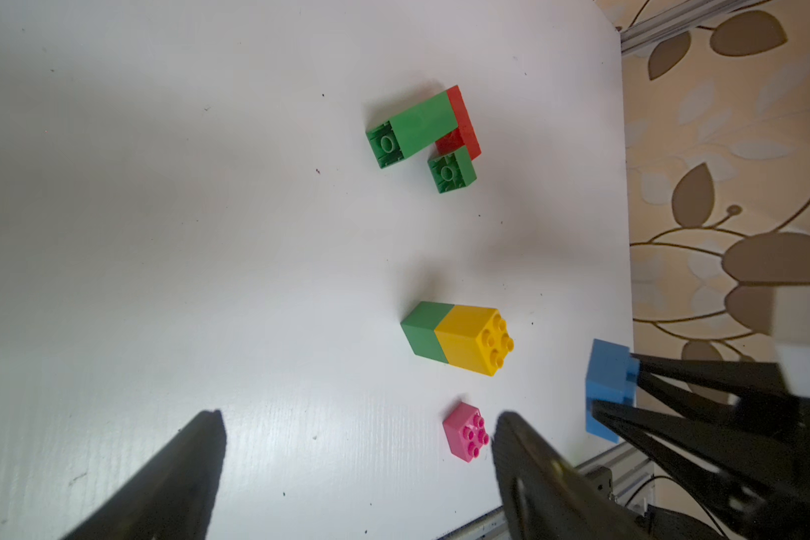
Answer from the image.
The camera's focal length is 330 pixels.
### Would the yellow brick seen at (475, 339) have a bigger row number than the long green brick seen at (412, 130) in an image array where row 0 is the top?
Yes

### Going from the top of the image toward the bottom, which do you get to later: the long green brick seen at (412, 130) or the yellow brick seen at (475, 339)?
The yellow brick

